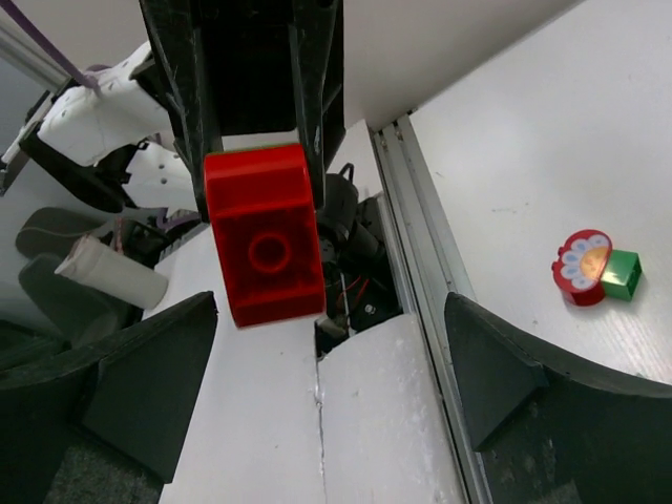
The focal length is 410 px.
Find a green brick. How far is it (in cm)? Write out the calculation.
Pixel: (622, 273)
Opposite edges: (613, 296), (629, 252)
Apparent size = √((629 − 613)² + (296 − 252)²) = 47 px
Actual size ≈ 4.0 cm
Distance = focal length × actual size / apparent size = 410 × 4.0 / 47 = 34.9 cm
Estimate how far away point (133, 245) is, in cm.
259.4
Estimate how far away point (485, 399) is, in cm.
10.5
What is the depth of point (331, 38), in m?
0.157
